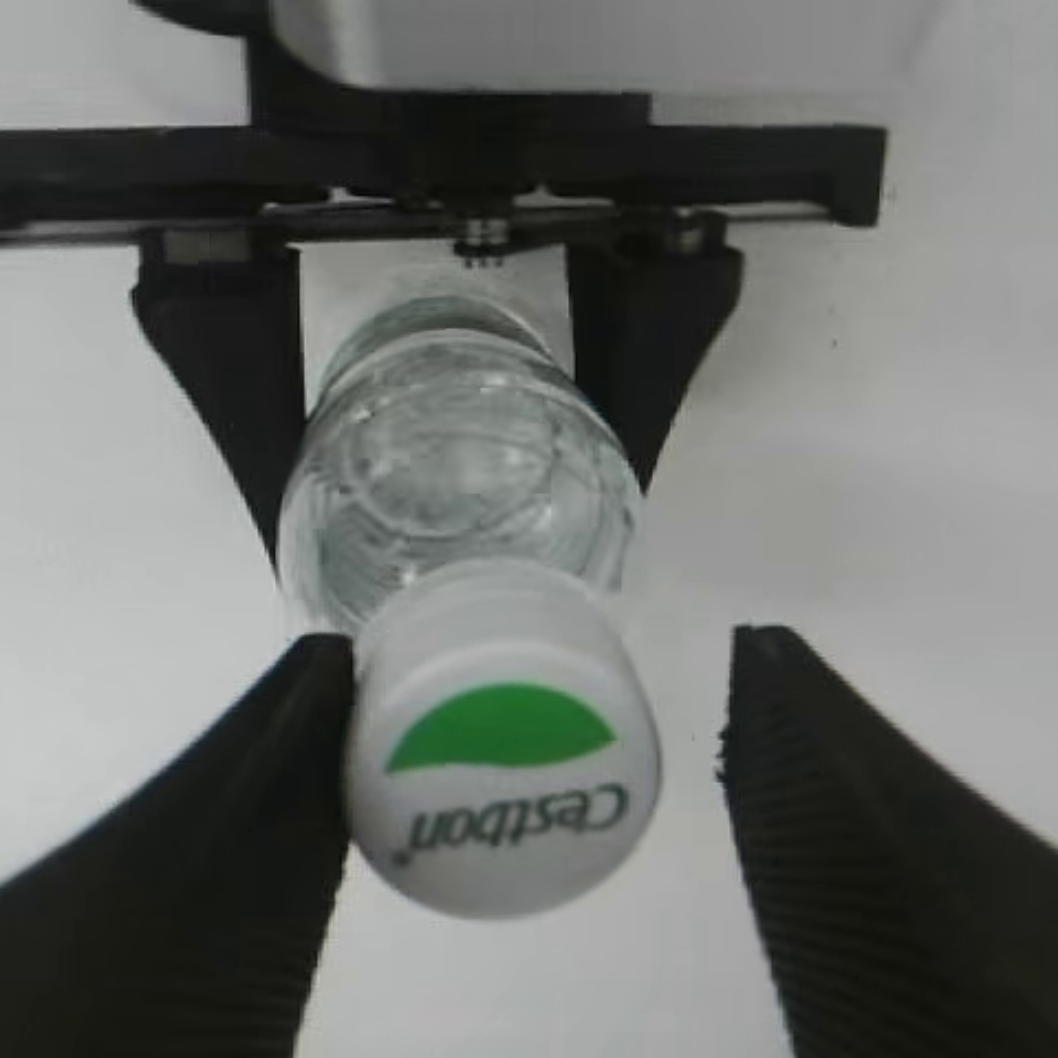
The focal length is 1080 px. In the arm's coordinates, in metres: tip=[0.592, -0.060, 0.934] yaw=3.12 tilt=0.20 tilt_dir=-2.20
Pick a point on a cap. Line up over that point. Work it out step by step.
Cap: at (497, 735)
Going straight down, the gripper lands at: (546, 715)
Offset right in the picture ≈ -0.006 m
Offset up in the picture ≈ 0.004 m
Picture right, in the arm's axes = (cos(yaw), sin(yaw)) = (cos(3.12), sin(3.12)) = (-1.000, 0.022)
Picture up, in the arm's axes = (-sin(yaw), cos(yaw)) = (-0.022, -1.000)
Move = offset right × picture right + offset up × picture up = -0.006 × (-1.000, 0.022) + 0.004 × (-0.022, -1.000) = (0.006, -0.004) m
Target = tip + move = (0.592, -0.060) + (0.006, -0.004) = (0.598, -0.064) m
Length of the move = √(0.006² + (-0.004)²) = 0.007 m
Lined up before the move (within 0.02 m)? 0.007 < 0.02, so yes
